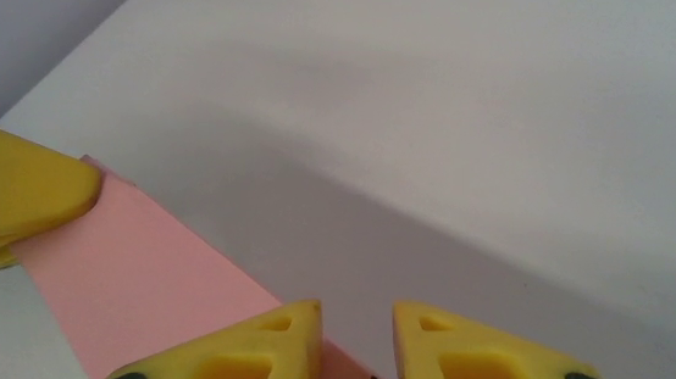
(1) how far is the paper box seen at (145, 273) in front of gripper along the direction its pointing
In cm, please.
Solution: ~3.4 centimeters.
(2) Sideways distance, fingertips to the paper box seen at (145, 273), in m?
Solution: 0.060 meters to the left.
